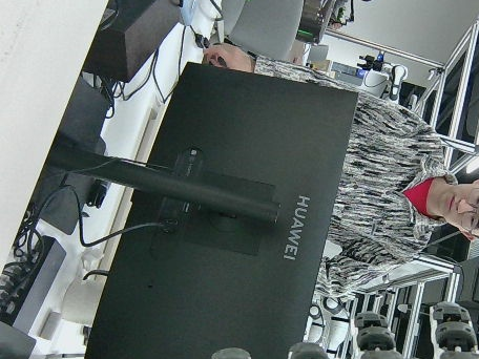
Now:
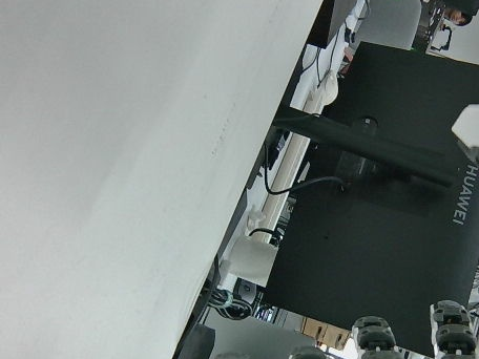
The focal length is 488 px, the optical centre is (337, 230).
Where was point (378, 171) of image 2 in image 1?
[204, 209]
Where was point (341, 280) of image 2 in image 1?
[169, 331]
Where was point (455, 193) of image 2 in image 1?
[286, 227]
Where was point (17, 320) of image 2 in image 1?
out of view
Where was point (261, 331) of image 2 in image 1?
out of view
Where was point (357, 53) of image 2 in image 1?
[183, 75]
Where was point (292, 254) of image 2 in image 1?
[114, 307]
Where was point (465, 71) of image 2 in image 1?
[296, 92]
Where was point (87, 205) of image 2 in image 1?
out of view
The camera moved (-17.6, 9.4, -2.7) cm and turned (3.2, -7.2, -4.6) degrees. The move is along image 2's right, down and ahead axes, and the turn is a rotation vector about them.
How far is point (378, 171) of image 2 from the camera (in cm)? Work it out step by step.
Same point in image 1: (204, 209)
Lens distortion: small
Without the rotation = (204, 209) rotated by (-3.2, 7.2, 4.6) degrees = (269, 229)
Disparity in x = 269 - 378 = -109 px
Pixels from centre = 269 - 337 = -68 px
Depth = (focal length · move right - pixels from centre · move ahead) / disparity = (488 · (-17.6) - (-68) · (-2.7)) / (-109) = (-8588.8 - 183.6) / (-109) = -8772.4 / (-109) = 80.5 cm
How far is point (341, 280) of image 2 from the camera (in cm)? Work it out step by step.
Same point in image 1: (169, 331)
Lens distortion: small
Without the rotation = (169, 331) rotated by (-3.2, 7.2, 4.6) degrees = (225, 345)
Disparity in x = 225 - 341 = -116 px
Pixels from centre = 225 - 337 = -112 px
Depth = (focal length · move right - pixels from centre · move ahead) / disparity = (488 · (-17.6) - (-112) · (-2.7)) / (-116) = (-8588.8 - 302.4) / (-116) = -8891.2 / (-116) = 76.6 cm
